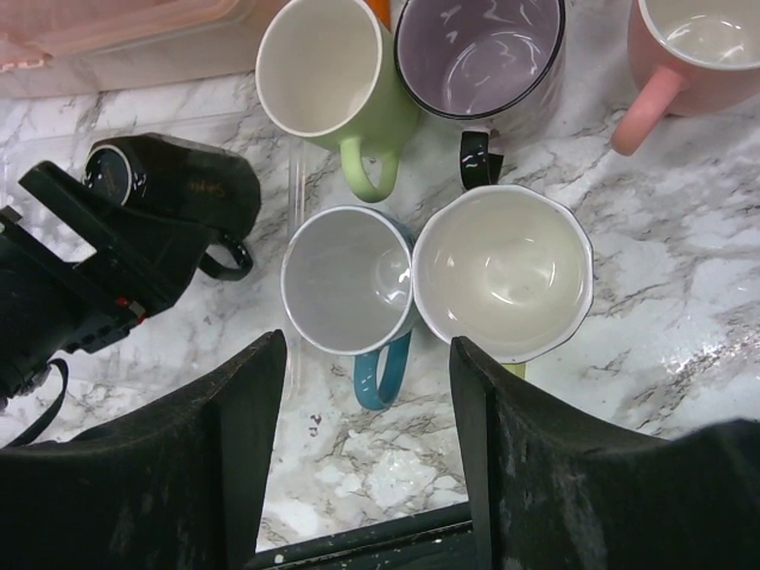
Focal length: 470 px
Turned a quarter turn clockwise, would the blue mug sit above the black handle at <479, 165> in the picture?
A. no B. yes
-> B.
If the black handle at <479, 165> slid into the blue mug, which way would the blue mug get knocked from the camera's view, left or right?
A. right B. left
-> B.
If this photo were rotated 180 degrees, which would then sit nearer the top edge, the blue handle at <373, 397> or the black handle at <479, 165>?
A. the black handle B. the blue handle
-> B.
